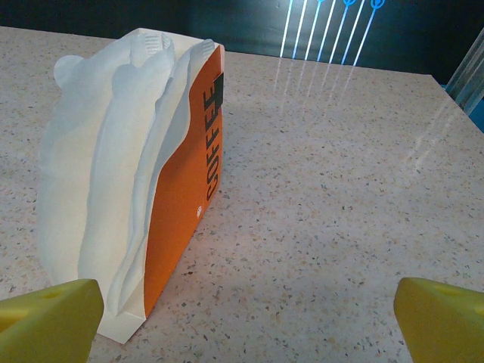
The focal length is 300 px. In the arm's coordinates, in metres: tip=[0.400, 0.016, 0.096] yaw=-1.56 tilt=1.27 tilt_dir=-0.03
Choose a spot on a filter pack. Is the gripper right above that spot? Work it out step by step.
Filter pack: pixel (136, 174)
Spot straight below the gripper: below the picture
Offset right in the picture ~ -0.046 m
Offset up in the picture ~ 0.050 m
Picture right, in the arm's axes = (cos(yaw), sin(yaw)) = (cos(-1.56), sin(-1.56)) = (0.011, -1.000)
Picture up, in the arm's axes = (-sin(yaw), cos(yaw)) = (1.000, 0.011)
Move = offset right * picture right + offset up * picture up = -0.046 * (0.011, -1.000) + 0.050 * (1.000, 0.011) = (0.049, 0.047) m
New position = tip + move = (0.400, 0.016) + (0.049, 0.047) = (0.449, 0.063) m
Distance to move = sqrt(0.049**2 + 0.047**2) = 0.068 m
Lined up (within 0.02 m)? 0.068 >= 0.02, so no
